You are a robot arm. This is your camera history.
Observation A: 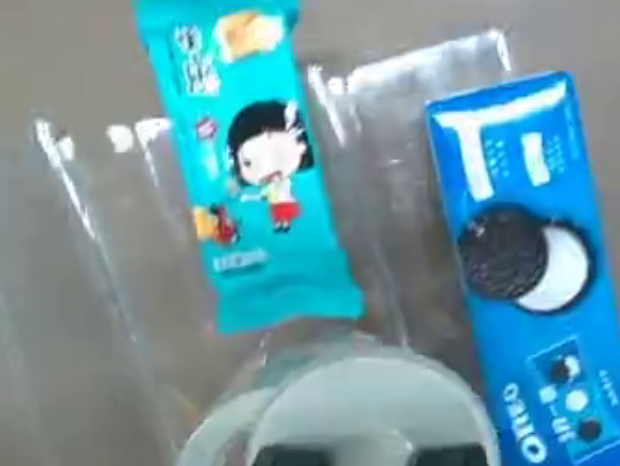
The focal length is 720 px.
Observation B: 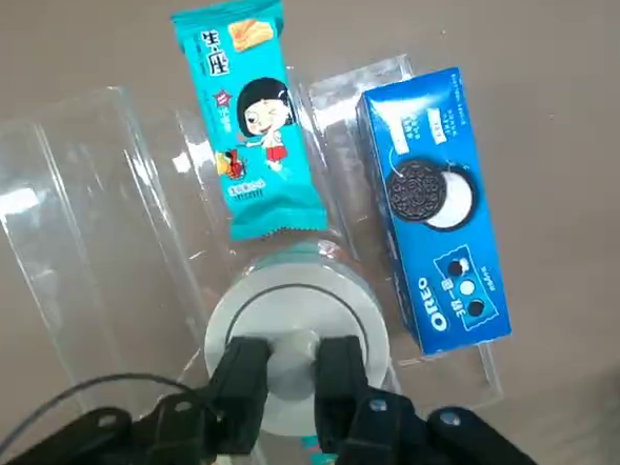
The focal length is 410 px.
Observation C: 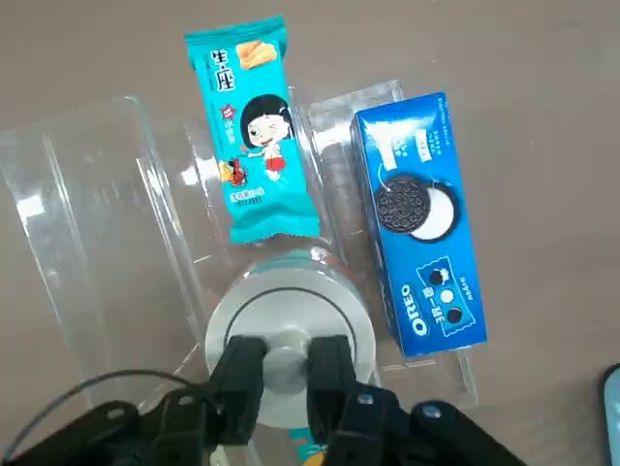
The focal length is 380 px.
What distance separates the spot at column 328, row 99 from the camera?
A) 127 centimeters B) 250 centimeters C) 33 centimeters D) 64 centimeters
C)
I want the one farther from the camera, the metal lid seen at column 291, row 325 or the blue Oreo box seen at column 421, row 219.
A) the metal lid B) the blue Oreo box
B)
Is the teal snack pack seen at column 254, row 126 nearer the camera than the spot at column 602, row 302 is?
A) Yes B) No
A)
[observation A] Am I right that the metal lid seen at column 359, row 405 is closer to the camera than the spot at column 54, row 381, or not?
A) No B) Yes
B)
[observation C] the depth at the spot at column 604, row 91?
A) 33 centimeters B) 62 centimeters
A)
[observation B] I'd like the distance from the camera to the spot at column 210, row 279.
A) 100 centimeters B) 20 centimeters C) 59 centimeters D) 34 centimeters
D)
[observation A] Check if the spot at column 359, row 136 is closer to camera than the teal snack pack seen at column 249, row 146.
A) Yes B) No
B)
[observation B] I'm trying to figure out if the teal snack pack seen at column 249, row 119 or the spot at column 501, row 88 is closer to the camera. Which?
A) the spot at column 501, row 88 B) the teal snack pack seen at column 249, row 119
B)
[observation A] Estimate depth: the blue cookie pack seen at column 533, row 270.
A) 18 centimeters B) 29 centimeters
B)
